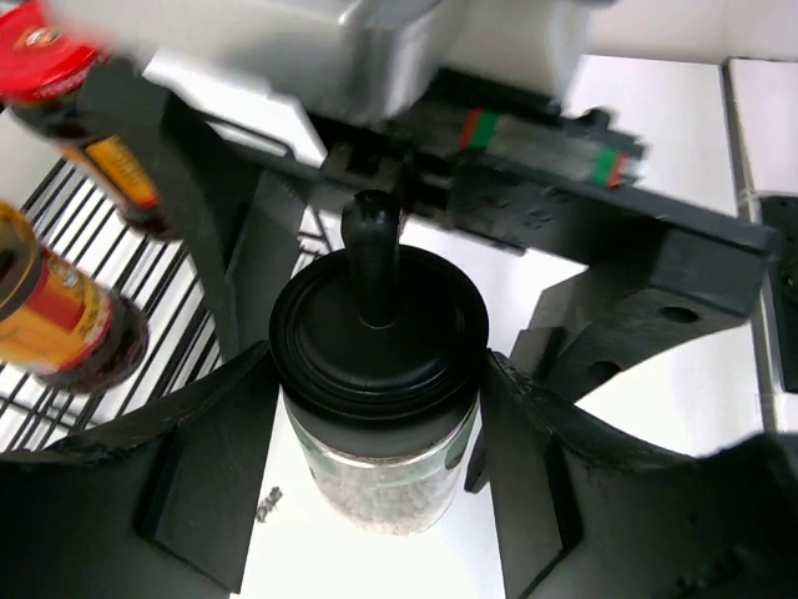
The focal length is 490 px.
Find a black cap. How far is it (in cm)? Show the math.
Location: (378, 333)
Edges: (297, 419), (453, 264)
Size in the image = sqrt((453 - 297)^2 + (419 - 264)^2) = 220 px
Real size ≈ 6.3 cm
Depth = focal length * real size / size in the image = 490 * 6.3 / 220 = 14.0 cm
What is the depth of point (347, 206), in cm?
10.9
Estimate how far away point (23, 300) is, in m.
0.213
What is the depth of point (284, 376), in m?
0.129
